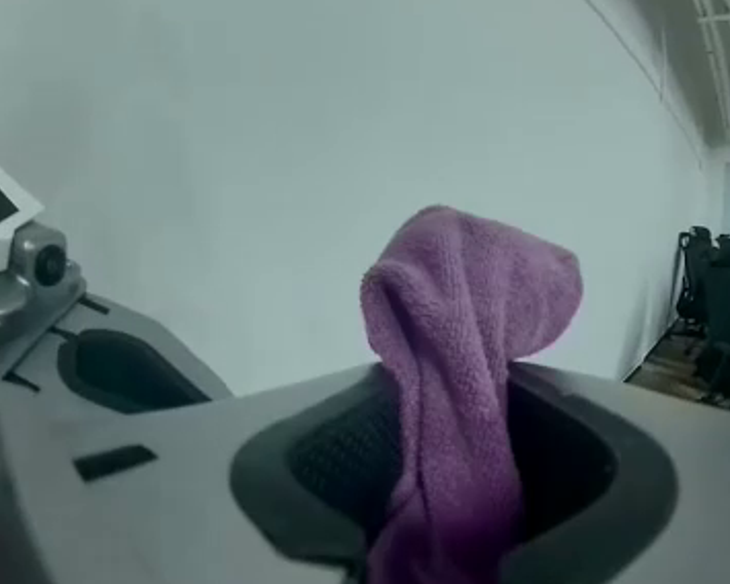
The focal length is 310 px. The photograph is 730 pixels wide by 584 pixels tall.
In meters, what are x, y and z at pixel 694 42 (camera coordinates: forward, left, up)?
(1.422, -3.548, 2.653)

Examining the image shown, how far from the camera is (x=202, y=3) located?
35.3cm

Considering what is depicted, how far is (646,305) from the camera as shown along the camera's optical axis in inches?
66.48

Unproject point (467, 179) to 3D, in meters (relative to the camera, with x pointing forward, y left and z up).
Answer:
(0.674, -0.238, 0.263)

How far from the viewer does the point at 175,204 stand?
447 mm

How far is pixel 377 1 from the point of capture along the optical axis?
450 mm

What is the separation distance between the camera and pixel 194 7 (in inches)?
13.83

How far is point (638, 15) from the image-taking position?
901 millimetres

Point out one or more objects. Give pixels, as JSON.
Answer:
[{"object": "cloth", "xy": [461, 381]}]

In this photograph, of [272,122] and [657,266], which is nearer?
[272,122]

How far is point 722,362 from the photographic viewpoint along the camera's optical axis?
0.917 metres

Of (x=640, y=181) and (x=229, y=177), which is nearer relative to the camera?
(x=229, y=177)

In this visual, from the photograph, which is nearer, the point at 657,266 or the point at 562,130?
the point at 562,130

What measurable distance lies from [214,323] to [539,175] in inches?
35.87

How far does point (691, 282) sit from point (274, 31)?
11.714 ft

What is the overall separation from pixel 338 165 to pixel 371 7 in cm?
33.0

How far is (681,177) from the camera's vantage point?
1.724 meters

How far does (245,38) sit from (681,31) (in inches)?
154.41
